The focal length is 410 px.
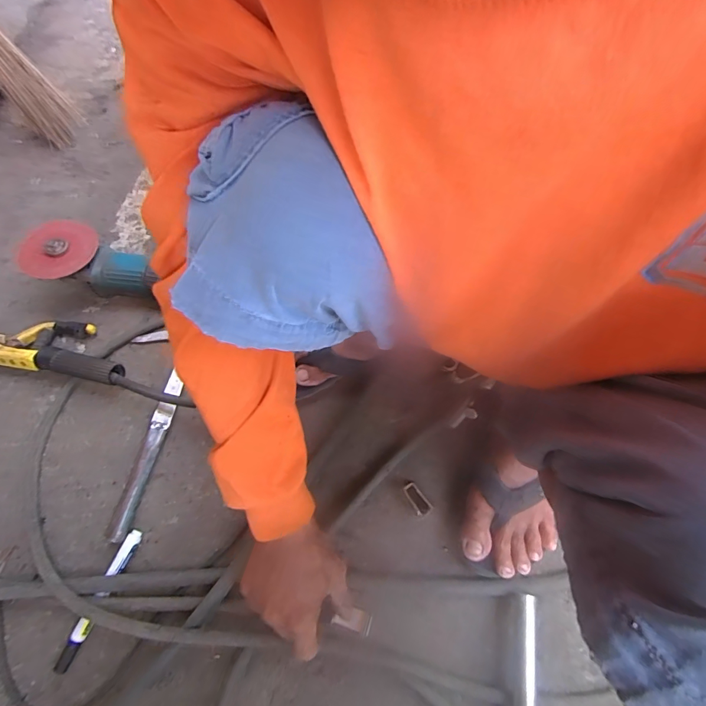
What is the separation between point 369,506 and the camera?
19.37 inches

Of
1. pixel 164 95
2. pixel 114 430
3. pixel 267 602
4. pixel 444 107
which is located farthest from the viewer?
pixel 114 430

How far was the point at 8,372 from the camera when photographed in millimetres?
572

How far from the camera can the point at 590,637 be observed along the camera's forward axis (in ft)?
0.467

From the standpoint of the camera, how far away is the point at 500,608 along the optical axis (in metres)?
0.446

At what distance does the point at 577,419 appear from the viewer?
0.212 metres

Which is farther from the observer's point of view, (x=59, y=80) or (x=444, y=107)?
(x=59, y=80)

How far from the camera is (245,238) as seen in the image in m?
0.177

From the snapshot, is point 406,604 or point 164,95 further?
point 406,604

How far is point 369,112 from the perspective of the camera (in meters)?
0.152

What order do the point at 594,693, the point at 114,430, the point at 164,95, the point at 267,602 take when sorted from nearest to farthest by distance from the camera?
the point at 164,95, the point at 267,602, the point at 594,693, the point at 114,430

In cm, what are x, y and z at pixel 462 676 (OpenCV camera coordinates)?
(11.2, 33.1, 42.2)

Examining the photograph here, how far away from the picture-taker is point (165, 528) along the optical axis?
1.607 feet

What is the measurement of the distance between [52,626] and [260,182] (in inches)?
21.55

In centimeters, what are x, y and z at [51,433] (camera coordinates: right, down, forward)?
(-39.1, 10.5, 53.5)

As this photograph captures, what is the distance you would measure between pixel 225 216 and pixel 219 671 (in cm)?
48.0

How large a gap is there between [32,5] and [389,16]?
1.467 m

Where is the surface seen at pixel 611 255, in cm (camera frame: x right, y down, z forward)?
(9.8, -3.7, 15.6)

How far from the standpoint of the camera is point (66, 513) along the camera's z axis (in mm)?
494

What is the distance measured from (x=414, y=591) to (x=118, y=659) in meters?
0.323

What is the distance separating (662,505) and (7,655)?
0.621 m

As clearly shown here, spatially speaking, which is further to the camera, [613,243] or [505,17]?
[613,243]

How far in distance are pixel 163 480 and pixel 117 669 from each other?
19.1 cm
